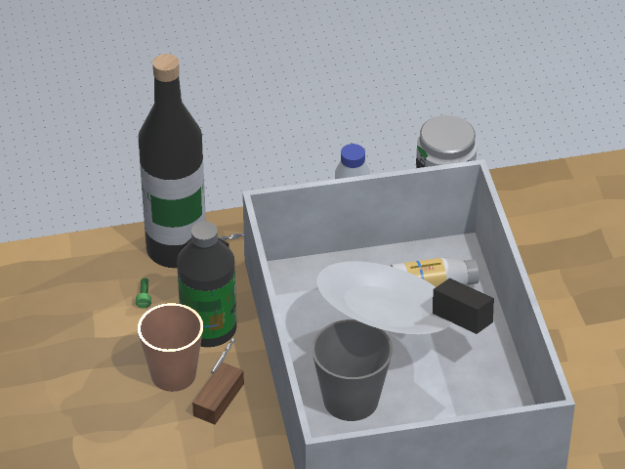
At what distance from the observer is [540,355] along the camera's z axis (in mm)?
2491

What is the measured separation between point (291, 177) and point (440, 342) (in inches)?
54.68

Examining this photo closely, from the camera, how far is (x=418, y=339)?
2.62 metres

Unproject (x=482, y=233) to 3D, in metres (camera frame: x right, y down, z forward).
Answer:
(0.210, -0.002, 2.704)

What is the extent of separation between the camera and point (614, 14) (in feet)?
14.12

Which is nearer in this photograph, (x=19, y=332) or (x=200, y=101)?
(x=19, y=332)

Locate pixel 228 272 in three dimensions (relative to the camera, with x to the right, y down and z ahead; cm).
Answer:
(-9.8, 4.4, 254.4)

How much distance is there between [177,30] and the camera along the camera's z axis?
4266 mm

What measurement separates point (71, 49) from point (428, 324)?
1.86 metres

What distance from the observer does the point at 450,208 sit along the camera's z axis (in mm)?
2710

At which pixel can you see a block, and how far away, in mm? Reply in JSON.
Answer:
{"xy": [463, 306], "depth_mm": 2508}

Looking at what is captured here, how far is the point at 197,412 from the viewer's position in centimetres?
253.0

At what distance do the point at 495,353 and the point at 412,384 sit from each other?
11.2cm

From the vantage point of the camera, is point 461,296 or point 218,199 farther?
point 218,199

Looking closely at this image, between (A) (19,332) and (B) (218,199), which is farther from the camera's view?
(B) (218,199)

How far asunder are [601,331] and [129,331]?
0.57 metres

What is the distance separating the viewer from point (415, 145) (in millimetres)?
4035

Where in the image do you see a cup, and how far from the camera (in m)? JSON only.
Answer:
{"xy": [171, 345], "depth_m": 2.586}

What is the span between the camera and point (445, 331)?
8.626 feet
